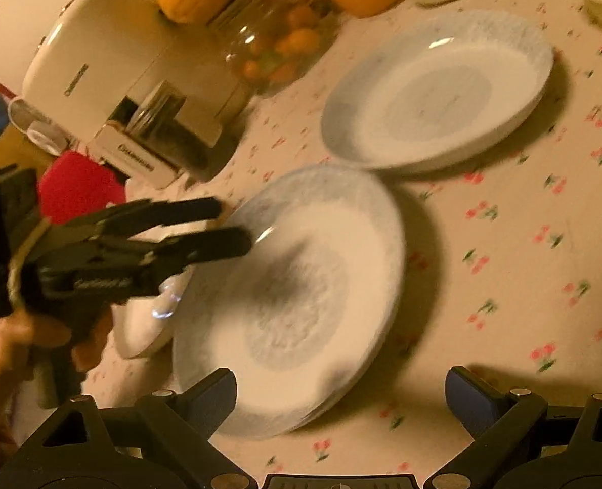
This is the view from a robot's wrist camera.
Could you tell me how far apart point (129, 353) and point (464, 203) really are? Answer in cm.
30.9
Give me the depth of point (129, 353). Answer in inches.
12.7
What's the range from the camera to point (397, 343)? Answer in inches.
6.8
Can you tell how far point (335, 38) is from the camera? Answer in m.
0.411
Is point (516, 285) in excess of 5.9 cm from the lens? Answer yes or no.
Yes
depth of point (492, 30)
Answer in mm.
221
